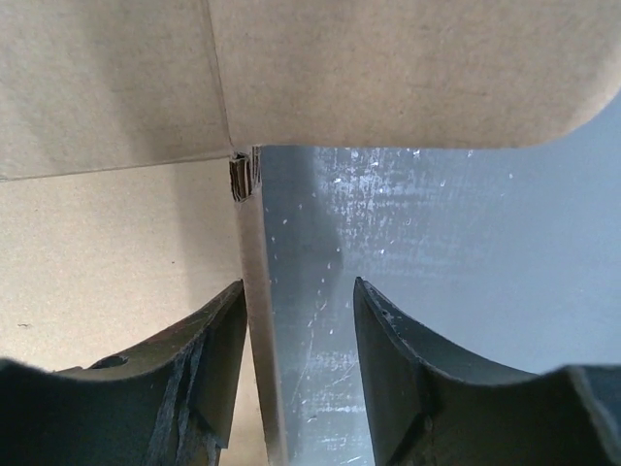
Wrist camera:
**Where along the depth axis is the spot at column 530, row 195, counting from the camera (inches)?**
6.5 inches

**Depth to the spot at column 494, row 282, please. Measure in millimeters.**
181 millimeters

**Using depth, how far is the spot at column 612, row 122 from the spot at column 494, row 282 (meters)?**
0.083 meters

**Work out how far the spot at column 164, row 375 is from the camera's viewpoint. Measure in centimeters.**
6.5 centimeters

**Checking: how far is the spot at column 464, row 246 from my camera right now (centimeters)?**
17.0 centimeters

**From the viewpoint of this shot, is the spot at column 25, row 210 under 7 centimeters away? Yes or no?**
No

